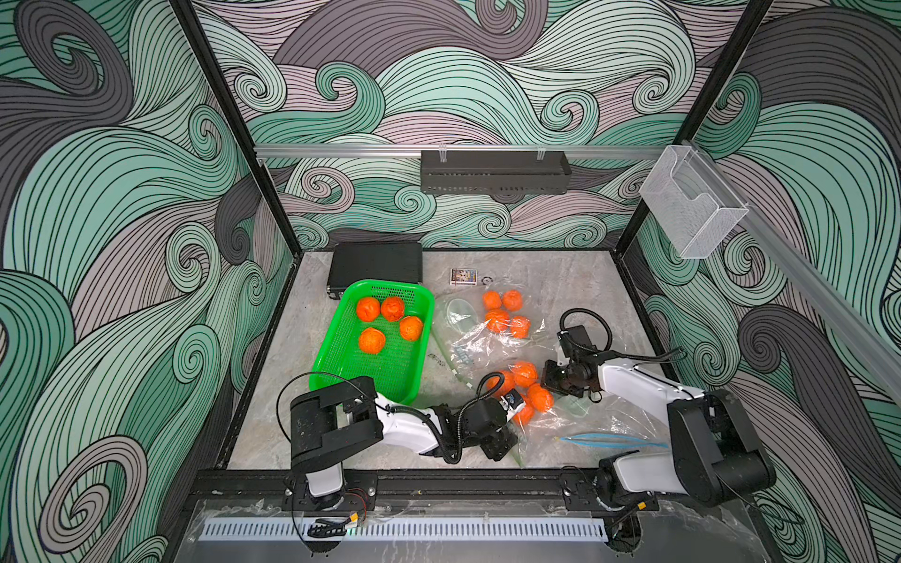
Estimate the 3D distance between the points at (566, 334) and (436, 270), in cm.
54.3
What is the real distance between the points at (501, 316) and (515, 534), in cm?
49.8
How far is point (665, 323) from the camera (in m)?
1.040
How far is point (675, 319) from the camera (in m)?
0.996
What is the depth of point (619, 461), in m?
0.638
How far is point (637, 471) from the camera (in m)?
0.592
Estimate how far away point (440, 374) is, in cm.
93.6
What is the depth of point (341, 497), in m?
0.664
